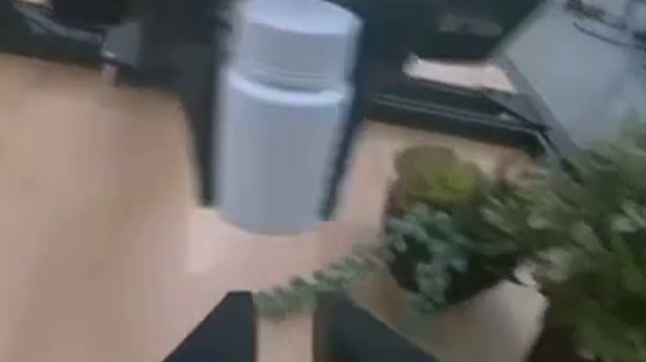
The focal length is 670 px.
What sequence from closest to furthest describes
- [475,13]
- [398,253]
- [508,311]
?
[475,13], [398,253], [508,311]

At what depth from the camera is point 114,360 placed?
356mm

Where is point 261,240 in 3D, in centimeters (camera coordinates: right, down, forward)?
(-4.4, 4.3, 47.7)

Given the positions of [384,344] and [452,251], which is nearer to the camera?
[384,344]

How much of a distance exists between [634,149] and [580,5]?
171.26 inches

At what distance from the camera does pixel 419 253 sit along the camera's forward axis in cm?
43.5

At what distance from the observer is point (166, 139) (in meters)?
0.542

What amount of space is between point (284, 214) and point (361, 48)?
0.068 meters

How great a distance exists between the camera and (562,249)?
12.70 inches

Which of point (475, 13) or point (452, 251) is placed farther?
point (452, 251)

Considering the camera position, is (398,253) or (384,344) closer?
(384,344)

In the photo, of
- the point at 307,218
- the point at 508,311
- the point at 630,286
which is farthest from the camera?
the point at 508,311

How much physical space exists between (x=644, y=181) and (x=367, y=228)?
9.50 inches

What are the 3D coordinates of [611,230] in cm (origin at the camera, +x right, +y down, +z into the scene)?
(11.9, 2.2, 30.1)

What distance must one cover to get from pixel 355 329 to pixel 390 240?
1.165ft

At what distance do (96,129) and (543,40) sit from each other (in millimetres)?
3501

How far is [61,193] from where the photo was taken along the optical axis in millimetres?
452

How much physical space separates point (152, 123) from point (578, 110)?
283.8 centimetres

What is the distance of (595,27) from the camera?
4049 millimetres

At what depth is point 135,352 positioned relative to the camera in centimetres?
36.4

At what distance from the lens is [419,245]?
43.5 cm

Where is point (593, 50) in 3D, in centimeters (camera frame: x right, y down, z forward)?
(137.2, -66.5, 377.6)

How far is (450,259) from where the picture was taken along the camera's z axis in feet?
1.386
